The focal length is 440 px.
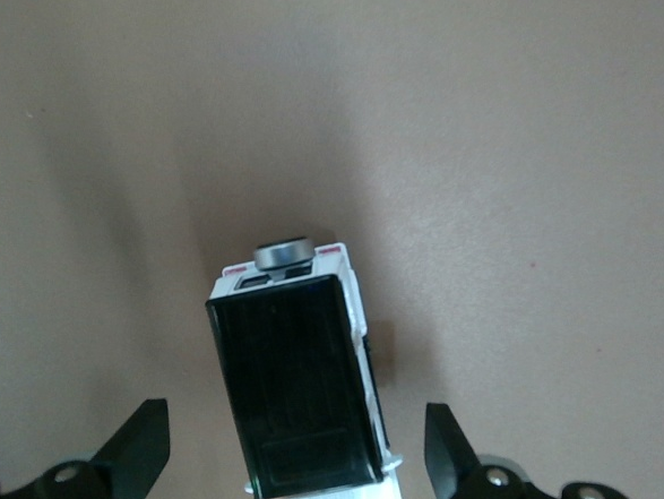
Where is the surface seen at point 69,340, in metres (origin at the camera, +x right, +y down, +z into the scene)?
(-0.114, 0.039, 0.188)

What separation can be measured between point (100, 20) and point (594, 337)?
244 millimetres

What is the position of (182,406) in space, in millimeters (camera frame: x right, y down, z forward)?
(-65, 69, 189)

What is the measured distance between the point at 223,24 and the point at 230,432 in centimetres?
17.2

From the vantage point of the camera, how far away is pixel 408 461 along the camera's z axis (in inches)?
7.48

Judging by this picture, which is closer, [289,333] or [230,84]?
[289,333]

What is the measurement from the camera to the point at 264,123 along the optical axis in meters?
0.18

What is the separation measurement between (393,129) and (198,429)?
15.3 centimetres

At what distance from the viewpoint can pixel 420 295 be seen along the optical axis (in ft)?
0.60

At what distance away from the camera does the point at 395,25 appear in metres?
0.18

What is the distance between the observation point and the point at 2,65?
0.18 meters

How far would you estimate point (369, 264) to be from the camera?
18.4 cm

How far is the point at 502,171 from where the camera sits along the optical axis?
180 millimetres

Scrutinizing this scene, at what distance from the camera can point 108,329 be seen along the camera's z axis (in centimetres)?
18.7

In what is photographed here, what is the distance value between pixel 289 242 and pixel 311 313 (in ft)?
0.10

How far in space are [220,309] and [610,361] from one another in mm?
164

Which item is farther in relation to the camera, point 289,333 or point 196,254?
point 196,254

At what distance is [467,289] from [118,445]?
13.8 centimetres

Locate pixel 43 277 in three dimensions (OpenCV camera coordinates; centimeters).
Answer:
(-12.4, 1.2, 18.6)

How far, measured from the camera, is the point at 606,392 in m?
0.19
